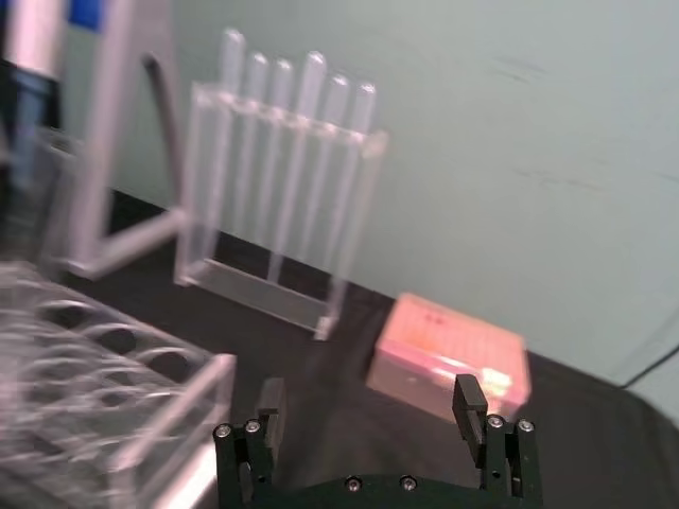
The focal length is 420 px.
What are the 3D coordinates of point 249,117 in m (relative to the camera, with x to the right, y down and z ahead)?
(-0.073, -0.114, 0.342)

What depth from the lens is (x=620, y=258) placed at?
67.8 centimetres

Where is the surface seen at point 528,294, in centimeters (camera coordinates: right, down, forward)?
(34.4, 7.0, 75.3)

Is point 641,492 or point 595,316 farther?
point 595,316

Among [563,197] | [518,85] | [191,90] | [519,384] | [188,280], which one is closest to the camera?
[519,384]

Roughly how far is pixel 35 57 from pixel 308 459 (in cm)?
37.6

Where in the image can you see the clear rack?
(160,420)

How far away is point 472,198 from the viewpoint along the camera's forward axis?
707 millimetres

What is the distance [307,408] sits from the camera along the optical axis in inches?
12.46

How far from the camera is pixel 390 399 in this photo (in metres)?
0.345

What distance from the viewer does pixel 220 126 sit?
0.352 meters

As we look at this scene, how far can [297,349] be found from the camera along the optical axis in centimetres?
37.0

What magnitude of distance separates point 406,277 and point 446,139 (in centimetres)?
26.9

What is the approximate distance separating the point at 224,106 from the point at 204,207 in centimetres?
9.7

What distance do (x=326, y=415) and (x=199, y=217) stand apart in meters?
0.214

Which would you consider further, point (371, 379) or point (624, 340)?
point (624, 340)

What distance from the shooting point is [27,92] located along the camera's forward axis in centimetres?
34.7

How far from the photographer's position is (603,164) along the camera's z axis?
0.628 metres
